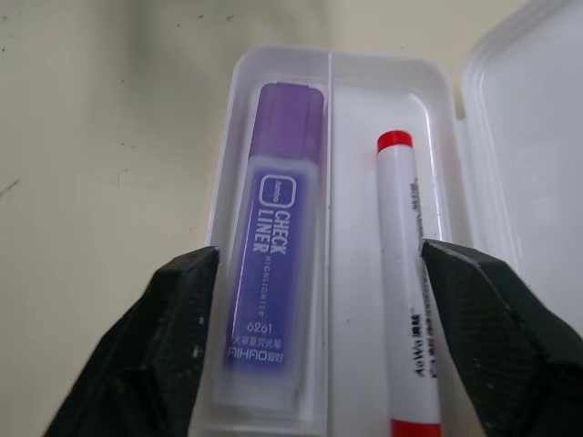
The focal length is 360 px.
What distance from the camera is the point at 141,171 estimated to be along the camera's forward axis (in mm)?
133

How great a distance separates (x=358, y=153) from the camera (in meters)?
0.140

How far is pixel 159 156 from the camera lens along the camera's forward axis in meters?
0.136

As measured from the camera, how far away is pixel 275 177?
11.6 centimetres

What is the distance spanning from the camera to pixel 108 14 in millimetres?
167

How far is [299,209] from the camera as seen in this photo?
0.113 metres

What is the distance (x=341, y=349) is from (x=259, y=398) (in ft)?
0.096

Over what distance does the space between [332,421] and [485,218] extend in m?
0.086

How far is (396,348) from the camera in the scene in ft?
0.353

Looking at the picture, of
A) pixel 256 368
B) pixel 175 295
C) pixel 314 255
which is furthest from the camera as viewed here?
pixel 314 255

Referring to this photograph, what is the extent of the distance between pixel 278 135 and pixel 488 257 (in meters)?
0.075

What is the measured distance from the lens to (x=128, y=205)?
0.416 feet

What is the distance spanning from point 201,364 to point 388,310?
60mm

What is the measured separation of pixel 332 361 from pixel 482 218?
0.073 m

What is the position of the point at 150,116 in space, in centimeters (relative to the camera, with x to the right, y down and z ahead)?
(-5.5, -4.1, 14.3)

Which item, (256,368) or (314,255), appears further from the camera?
(314,255)

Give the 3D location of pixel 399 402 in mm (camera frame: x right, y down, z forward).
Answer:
(32, 53, 103)

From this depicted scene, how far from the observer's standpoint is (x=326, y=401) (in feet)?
0.344

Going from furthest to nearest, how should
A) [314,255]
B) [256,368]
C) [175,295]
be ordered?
[314,255]
[256,368]
[175,295]

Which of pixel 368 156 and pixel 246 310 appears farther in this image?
pixel 368 156

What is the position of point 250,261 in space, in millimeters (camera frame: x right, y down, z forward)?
(-11, 13, 105)

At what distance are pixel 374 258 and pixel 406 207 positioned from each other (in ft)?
0.067
